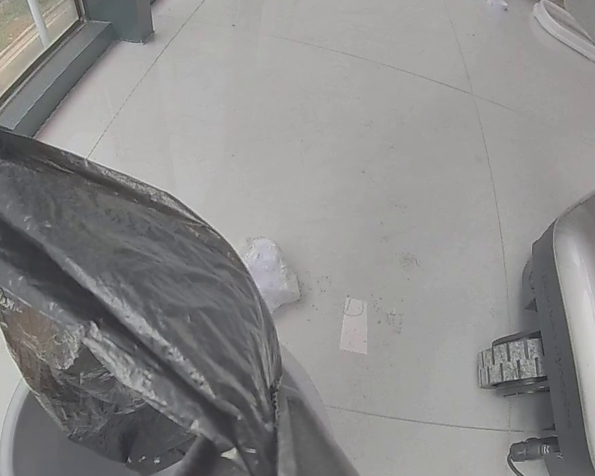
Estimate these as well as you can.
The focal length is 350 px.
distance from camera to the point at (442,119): 79.4 centimeters
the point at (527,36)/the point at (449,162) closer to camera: The point at (449,162)
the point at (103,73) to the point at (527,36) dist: 159.0 centimeters
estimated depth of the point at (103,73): 66.5 centimeters
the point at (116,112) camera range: 62.0 centimeters
